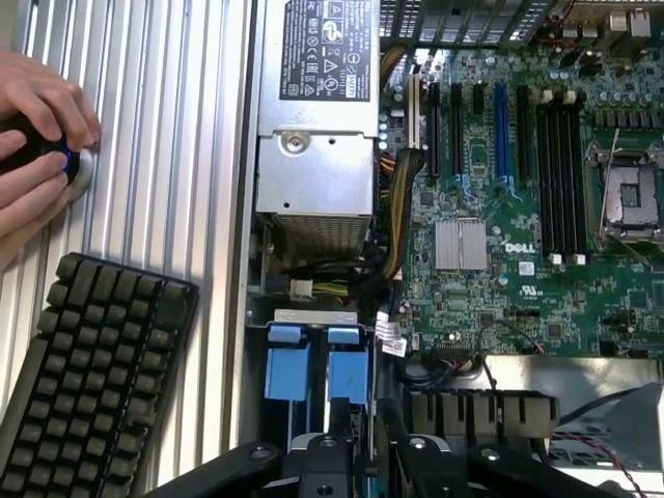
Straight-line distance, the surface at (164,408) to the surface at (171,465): five centimetres.
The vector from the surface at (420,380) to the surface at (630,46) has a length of thirty-six centimetres.
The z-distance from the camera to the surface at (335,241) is twenty-nine centimetres.
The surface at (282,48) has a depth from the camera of twenty-three centimetres.
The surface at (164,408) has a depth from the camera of thirty-six centimetres.
